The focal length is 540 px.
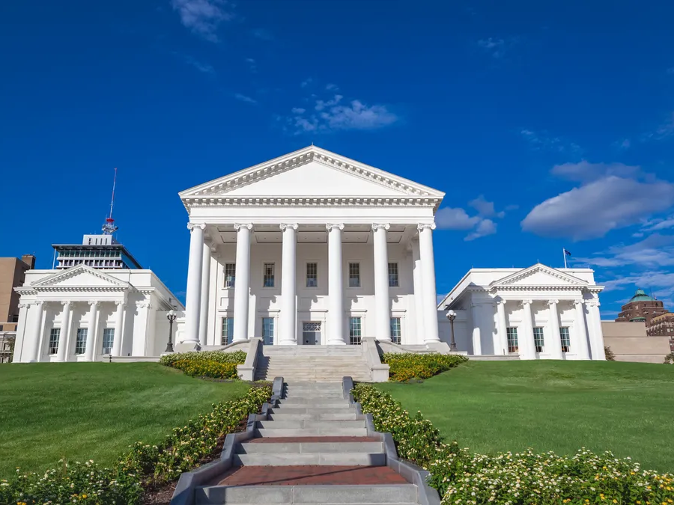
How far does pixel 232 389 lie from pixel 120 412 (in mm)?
5926

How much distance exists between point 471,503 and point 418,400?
12.1m

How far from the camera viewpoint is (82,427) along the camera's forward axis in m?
14.7

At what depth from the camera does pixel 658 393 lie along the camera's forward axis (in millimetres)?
21533

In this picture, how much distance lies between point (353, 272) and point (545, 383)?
2254 centimetres

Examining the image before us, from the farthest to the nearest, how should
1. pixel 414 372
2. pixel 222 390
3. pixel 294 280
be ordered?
pixel 294 280 > pixel 414 372 > pixel 222 390

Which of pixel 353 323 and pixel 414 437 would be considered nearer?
pixel 414 437

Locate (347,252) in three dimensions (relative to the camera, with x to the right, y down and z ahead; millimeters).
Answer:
(857, -10, 46643)

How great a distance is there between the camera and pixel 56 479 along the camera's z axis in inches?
345

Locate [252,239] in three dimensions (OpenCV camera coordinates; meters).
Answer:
(-7.12, -1.08, 44.89)

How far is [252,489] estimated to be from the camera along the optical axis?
10112 millimetres

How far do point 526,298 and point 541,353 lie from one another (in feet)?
16.9

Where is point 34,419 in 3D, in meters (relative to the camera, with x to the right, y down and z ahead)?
(-8.99, 4.95, 15.60)

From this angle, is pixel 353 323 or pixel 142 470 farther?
pixel 353 323

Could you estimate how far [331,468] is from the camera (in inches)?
480

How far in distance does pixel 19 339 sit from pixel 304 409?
138 feet

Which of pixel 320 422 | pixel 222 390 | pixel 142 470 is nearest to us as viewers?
pixel 142 470

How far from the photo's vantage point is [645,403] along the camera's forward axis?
18.9 m

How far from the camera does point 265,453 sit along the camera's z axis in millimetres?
13093

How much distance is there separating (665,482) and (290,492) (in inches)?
245

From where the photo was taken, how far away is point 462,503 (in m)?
7.88

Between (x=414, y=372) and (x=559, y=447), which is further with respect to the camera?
(x=414, y=372)

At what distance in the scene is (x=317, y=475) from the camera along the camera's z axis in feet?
37.5
